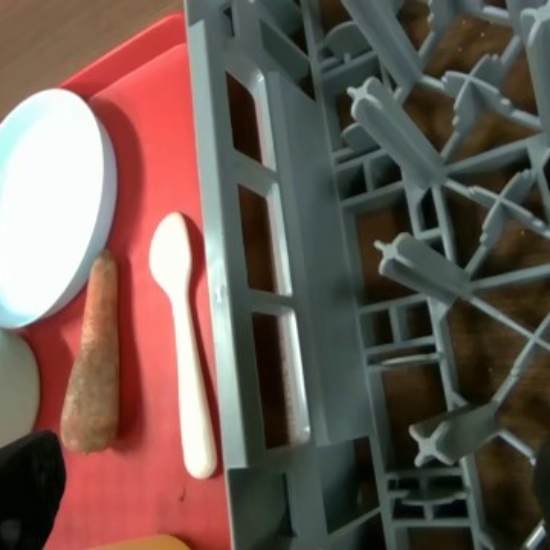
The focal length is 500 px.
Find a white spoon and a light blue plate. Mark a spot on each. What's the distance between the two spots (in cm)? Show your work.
White spoon: pixel (170, 254), depth ≈ 30.2 cm
Light blue plate: pixel (45, 182), depth ≈ 39.2 cm
Gap across the image ≈ 13.7 cm
Depth gap = 39.2 - 30.2 = 9.0 cm
Total distance = sqrt(gap across the image^2 + depth gap^2) = sqrt(13.7^2 + 9.0^2) = 16.4 cm
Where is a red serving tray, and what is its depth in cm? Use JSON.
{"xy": [132, 497], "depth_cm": 29.8}
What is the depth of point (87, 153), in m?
0.365
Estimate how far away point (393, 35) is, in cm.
19.8
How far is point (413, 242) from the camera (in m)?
0.144
